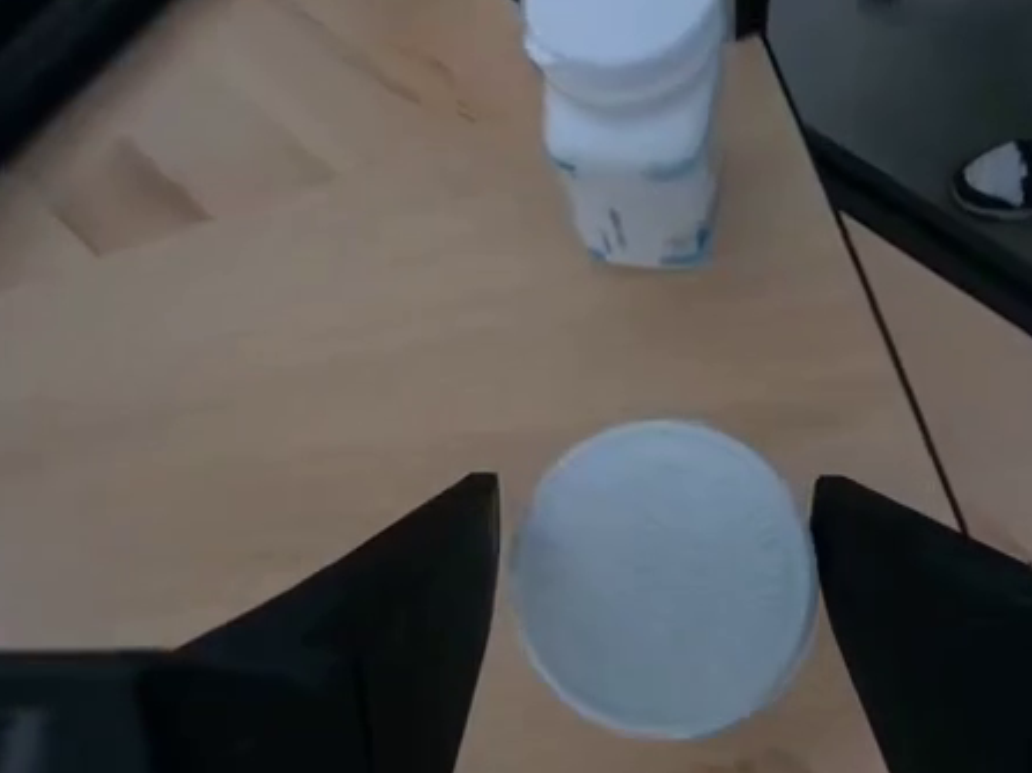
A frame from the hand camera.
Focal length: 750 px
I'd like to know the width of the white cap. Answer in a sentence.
The white cap measures 0.040 m across.
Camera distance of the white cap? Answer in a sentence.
From the viewpoint of this photo, the white cap is 0.096 m away.
